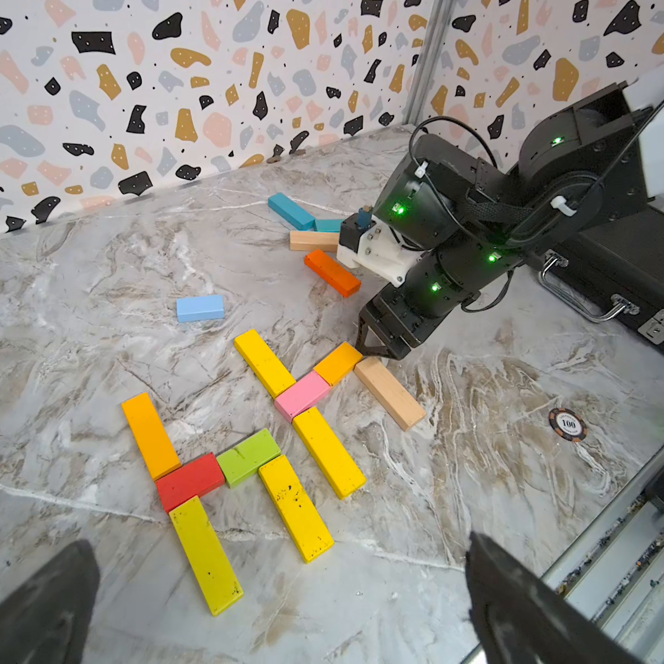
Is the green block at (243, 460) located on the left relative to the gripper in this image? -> yes
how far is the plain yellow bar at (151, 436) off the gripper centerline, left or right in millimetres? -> Roughly 131 mm to the left.
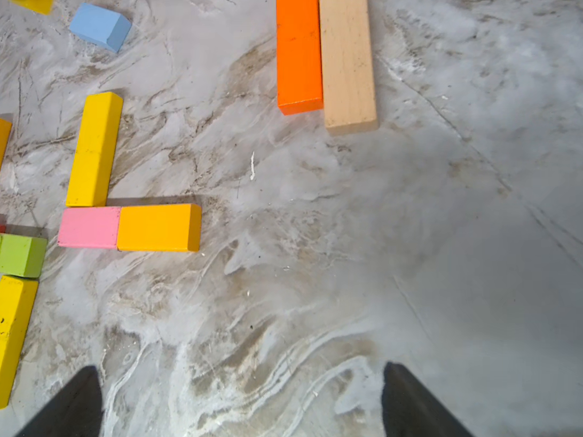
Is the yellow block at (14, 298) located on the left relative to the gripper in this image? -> yes
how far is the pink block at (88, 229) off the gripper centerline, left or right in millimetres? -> Roughly 117 mm to the left.
